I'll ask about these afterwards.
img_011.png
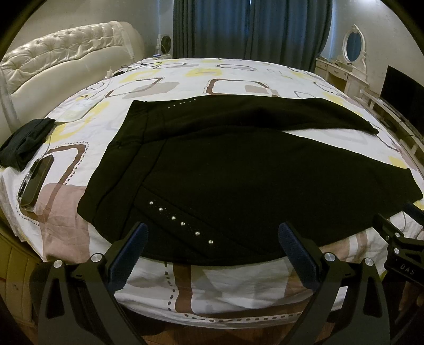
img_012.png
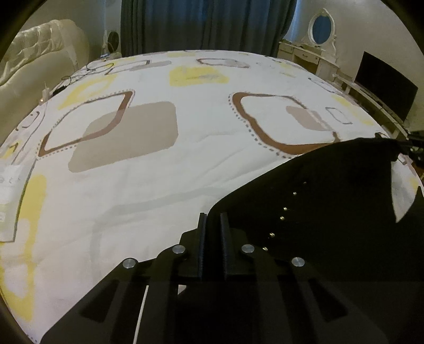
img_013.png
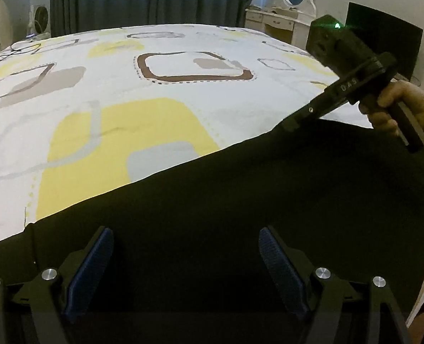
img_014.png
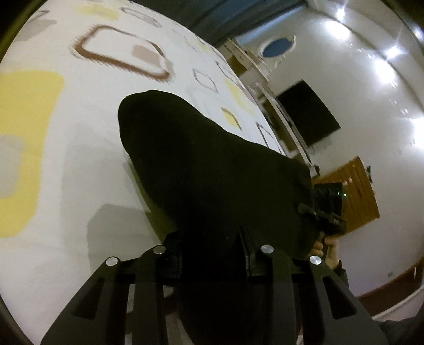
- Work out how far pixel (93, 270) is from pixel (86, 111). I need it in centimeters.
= 16.7
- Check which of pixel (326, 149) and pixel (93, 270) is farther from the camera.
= pixel (326, 149)
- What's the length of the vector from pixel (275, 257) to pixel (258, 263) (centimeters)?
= 0.9
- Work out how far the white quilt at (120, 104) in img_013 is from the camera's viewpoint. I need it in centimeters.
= 27.3
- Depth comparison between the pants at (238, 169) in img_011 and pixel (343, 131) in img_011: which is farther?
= pixel (343, 131) in img_011
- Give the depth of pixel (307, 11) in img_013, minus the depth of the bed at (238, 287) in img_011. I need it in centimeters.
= 187.5
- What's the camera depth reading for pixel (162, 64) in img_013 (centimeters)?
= 43.5
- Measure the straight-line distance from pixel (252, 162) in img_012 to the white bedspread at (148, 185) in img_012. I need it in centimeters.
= 13.5
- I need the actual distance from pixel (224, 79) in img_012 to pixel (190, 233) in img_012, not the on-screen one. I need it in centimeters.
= 49.0
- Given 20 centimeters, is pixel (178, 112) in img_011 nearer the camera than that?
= No
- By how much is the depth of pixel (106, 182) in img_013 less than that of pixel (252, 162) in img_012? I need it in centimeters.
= 4.7
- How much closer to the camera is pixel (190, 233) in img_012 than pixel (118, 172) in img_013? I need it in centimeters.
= 8.1
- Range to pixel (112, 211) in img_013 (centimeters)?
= 13.1
